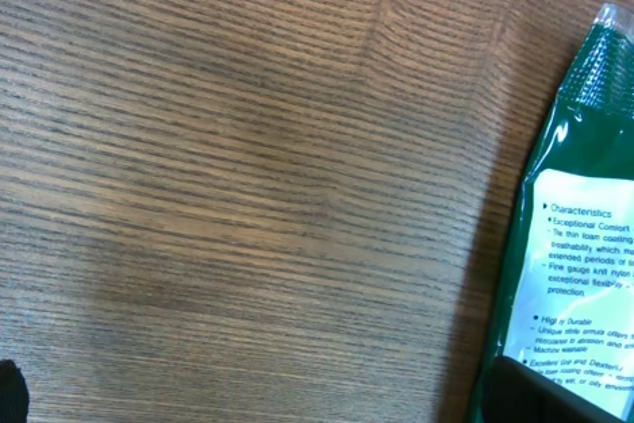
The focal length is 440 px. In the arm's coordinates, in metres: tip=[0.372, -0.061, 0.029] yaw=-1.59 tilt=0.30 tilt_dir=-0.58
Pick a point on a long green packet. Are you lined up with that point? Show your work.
Long green packet: pixel (588, 316)
Where the gripper would land: (230, 312)
Error right in the picture ≈ 0.114 m
Error up in the picture ≈ -0.003 m
Picture right, in the arm's axes = (cos(yaw), sin(yaw)) = (cos(-1.59), sin(-1.59)) = (-0.019, -1.000)
Picture up, in the arm's axes = (-sin(yaw), cos(yaw)) = (1.000, -0.019)
Move = error right · picture right + error up · picture up = 0.114 · (-0.019, -1.000) + (-0.003) · (1.000, -0.019) = (-0.005, -0.114) m
Target = tip + move = (0.372, -0.061) + (-0.005, -0.114) = (0.367, -0.175) m
Distance to move = √((-0.005)² + (-0.114)²) = 0.114 m
Lined up (within 0.02 m)? 0.114 ≥ 0.02, so no
